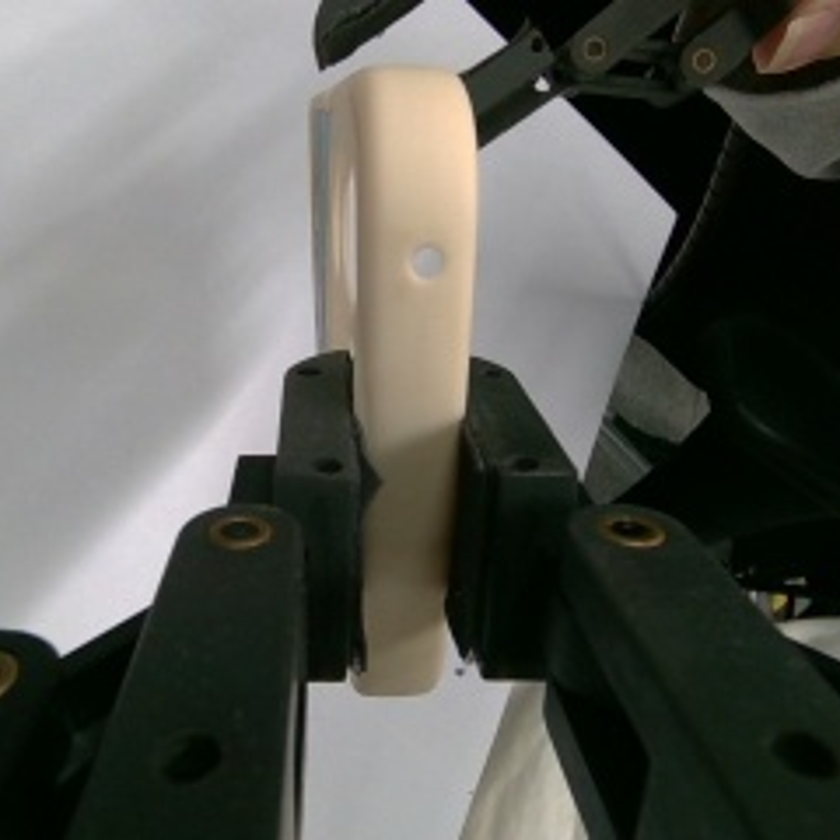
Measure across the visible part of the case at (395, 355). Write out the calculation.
Physical size: about 7.9 cm
Edge pixels: (395, 68), (395, 694)
Size in the image = 694 - 68 = 626 px
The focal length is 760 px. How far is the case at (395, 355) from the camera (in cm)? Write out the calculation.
Distance from the camera = focal length * physical size / size in the image = 760 * 7.9 / 626 = 9.6 cm
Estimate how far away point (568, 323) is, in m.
0.396
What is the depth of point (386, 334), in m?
0.087
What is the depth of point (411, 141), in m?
0.081
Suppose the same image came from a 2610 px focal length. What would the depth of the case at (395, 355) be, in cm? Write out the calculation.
Distance from the camera = focal length * physical size / size in the image = 2610 * 7.9 / 626 = 32.9 cm
